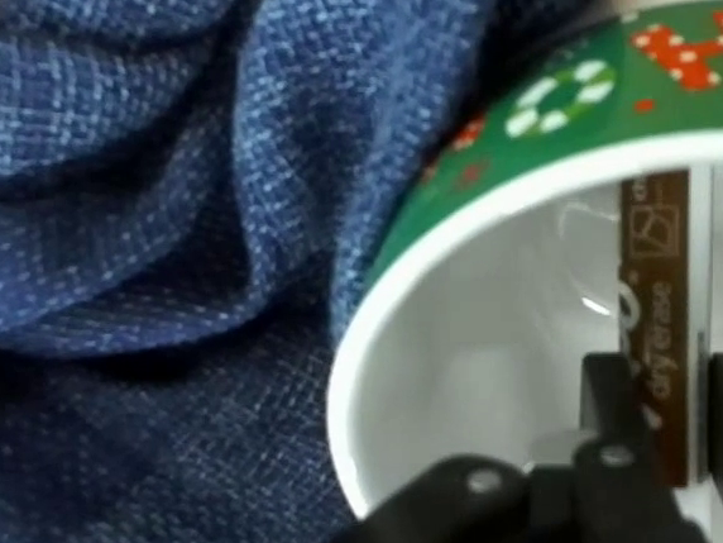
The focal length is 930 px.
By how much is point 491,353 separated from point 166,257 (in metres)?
0.075

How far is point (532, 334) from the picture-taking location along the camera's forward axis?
202mm

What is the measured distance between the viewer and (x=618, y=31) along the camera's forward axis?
0.128 meters

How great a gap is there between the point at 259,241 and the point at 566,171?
0.105 meters

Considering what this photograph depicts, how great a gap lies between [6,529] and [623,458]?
147 millimetres

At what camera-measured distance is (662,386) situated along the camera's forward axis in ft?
0.511

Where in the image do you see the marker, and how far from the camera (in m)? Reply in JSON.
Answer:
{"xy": [665, 313], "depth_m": 0.154}

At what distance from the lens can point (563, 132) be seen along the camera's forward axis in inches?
4.34

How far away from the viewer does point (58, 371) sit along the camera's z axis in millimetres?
234

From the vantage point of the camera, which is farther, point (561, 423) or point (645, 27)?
point (561, 423)

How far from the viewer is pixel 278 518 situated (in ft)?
0.725

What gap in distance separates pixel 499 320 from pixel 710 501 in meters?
0.059

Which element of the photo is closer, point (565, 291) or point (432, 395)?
point (432, 395)

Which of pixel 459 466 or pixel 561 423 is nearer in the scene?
pixel 459 466

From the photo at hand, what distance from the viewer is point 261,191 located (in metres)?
0.193

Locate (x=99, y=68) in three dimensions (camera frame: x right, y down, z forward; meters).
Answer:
(-0.047, -0.037, 0.182)

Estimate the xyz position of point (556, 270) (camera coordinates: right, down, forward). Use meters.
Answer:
(0.044, 0.000, 0.207)

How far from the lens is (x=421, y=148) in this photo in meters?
0.138
